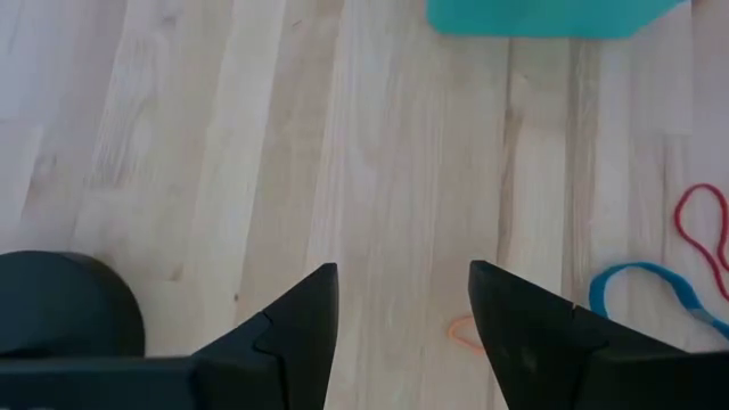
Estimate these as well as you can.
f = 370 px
**Question:** So how far away from us is pixel (627, 205) in this picture? Round it. Tell me briefly.
**Answer:** The image puts pixel (627, 205) at a depth of 27 cm.

**Question:** what depth is pixel (687, 254) at
Round it. Tell me briefly.
**Answer:** Along the camera's viewing axis, pixel (687, 254) is 26 cm out.

**Question:** how far apart pixel (641, 256) and pixel (652, 314)
Round it. Tell me briefly.
**Answer:** Going straight from pixel (641, 256) to pixel (652, 314) covers 4 cm.

**Question:** depth from camera for pixel (641, 256)
Round it. Tell me briefly.
**Answer:** The camera is separated from pixel (641, 256) by 26 cm.

**Question:** Along the viewing direction, how far away is pixel (478, 212)? Round it. Tell me briefly.
**Answer:** The camera depth at pixel (478, 212) is 27 cm.

**Question:** what depth is pixel (652, 314) at
Round it. Tell me briefly.
**Answer:** Measured from the camera, pixel (652, 314) is 26 cm away.

**Question:** What's the z-distance of pixel (537, 73) from the camera? Round it. Tell me briefly.
**Answer:** Looking through the camera, pixel (537, 73) is about 29 cm away.

